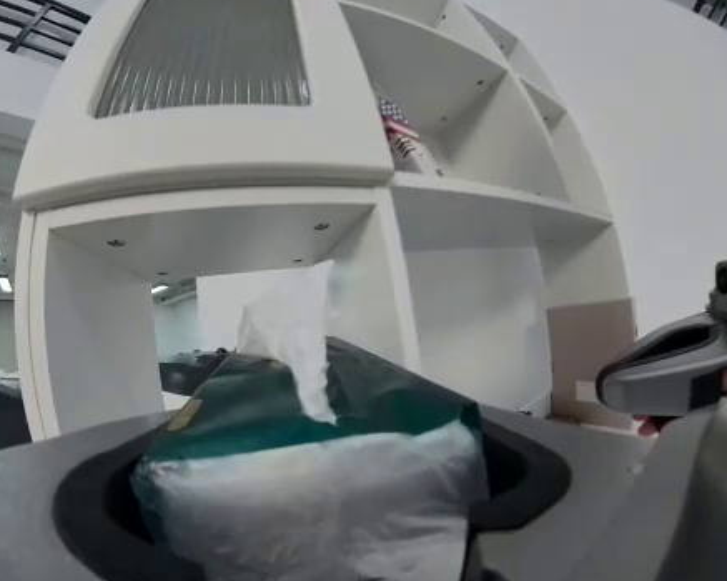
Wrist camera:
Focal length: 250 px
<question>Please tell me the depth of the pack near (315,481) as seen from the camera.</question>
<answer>Approx. 2.4 inches</answer>
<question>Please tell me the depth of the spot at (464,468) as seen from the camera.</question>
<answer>Approx. 3.0 inches</answer>
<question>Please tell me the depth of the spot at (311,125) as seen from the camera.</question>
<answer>Approx. 6.5 inches</answer>
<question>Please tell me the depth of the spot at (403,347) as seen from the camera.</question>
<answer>Approx. 7.6 inches</answer>
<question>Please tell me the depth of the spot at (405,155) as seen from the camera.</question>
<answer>Approx. 12.9 inches</answer>
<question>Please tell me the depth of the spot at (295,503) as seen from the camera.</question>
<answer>Approx. 2.2 inches</answer>
